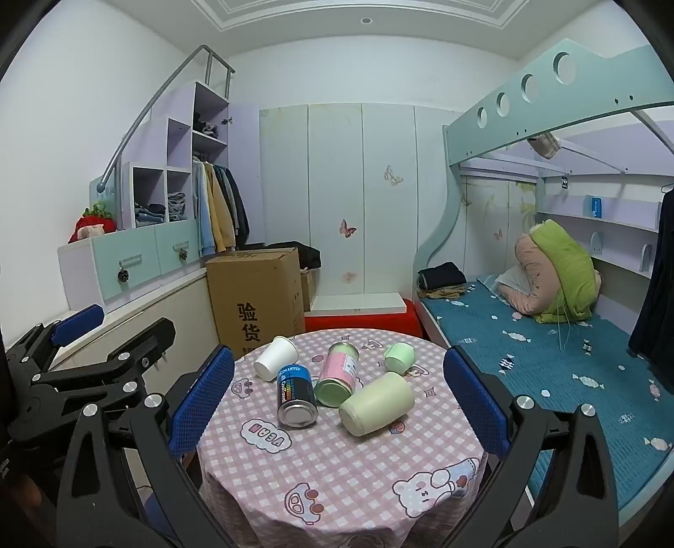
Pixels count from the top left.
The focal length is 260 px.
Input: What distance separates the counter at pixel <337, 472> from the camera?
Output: Somewhere near 28.8 cm.
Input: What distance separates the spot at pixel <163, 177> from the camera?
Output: Somewhere near 102.4 cm.
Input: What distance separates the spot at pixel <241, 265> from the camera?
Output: Somewhere near 121.0 cm.
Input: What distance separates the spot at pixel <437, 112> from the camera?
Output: Somewhere near 160.9 cm.
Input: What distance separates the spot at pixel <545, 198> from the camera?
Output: Somewhere near 161.1 cm.
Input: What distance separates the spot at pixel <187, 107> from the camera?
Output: Somewhere near 115.6 cm.
